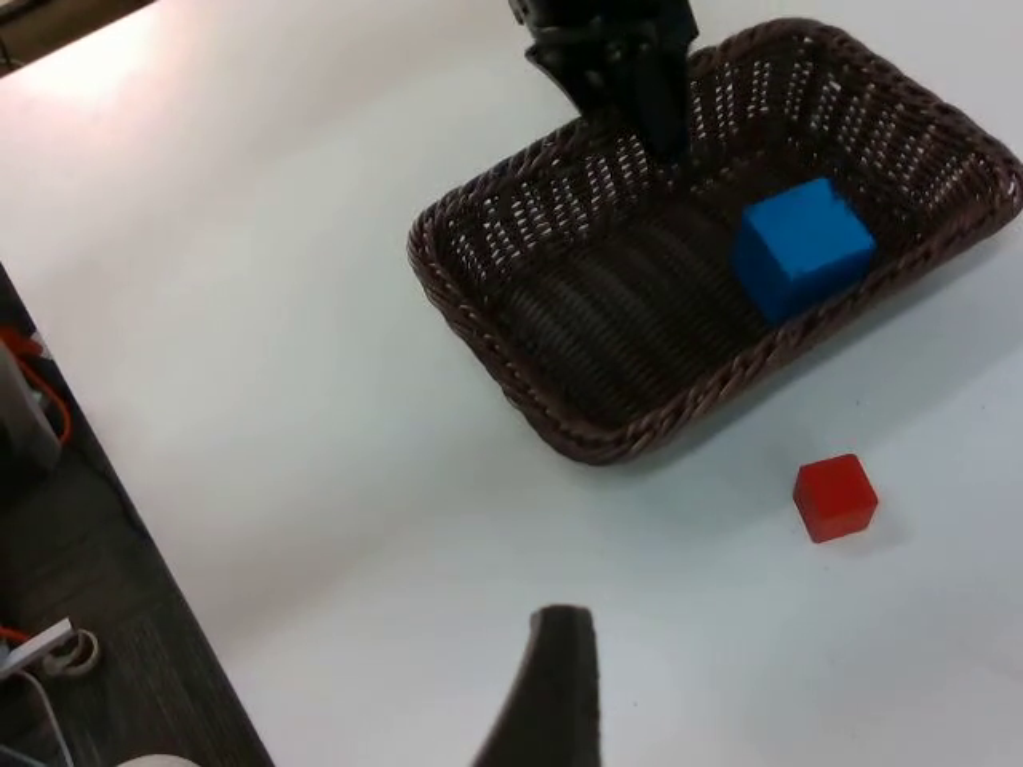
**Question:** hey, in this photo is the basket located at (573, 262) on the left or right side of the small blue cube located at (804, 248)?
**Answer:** Left

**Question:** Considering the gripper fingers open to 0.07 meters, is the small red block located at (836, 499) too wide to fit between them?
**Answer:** No

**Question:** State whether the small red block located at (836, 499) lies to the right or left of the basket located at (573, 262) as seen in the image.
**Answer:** Right

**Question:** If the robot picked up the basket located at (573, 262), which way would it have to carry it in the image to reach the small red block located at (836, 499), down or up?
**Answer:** Down

